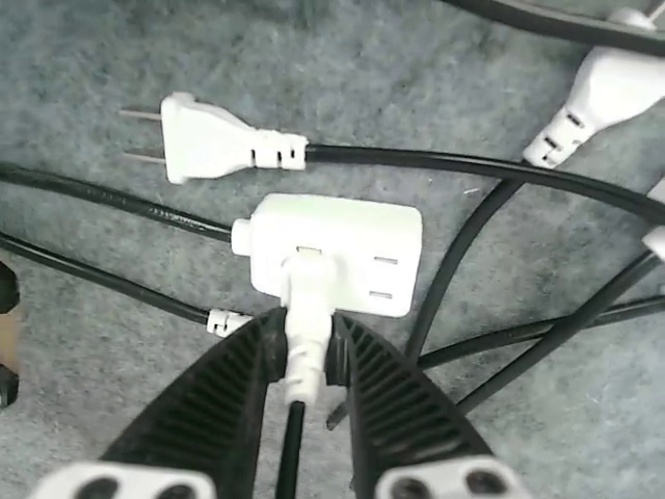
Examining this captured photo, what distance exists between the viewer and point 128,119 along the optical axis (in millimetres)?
141

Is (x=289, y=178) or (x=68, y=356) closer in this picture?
(x=289, y=178)

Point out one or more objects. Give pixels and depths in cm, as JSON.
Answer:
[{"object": "white rectangular outlet socket block", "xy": [353, 251], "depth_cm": 14.0}, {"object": "grey felt tabletop", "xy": [105, 62], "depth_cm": 13.4}, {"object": "white two-prong plug", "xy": [309, 292], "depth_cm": 12.9}]

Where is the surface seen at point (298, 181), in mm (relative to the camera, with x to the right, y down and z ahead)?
(-14, -22, 147)

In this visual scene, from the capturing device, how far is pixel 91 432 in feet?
0.685

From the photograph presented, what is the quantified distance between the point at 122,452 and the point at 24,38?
0.121 meters

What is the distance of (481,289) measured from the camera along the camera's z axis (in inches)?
6.21

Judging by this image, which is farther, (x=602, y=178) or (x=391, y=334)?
(x=391, y=334)

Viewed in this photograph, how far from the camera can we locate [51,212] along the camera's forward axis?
157 millimetres

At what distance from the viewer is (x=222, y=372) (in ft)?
0.337

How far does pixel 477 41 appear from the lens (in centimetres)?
12.0

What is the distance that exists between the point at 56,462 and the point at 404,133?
219 millimetres

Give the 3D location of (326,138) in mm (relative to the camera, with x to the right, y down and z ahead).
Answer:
(-5, -33, 137)

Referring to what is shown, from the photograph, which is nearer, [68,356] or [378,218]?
[378,218]

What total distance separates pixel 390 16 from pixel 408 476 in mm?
105

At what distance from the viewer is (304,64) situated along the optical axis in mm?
127

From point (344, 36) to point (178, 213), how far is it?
0.251 ft

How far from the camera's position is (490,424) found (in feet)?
0.577
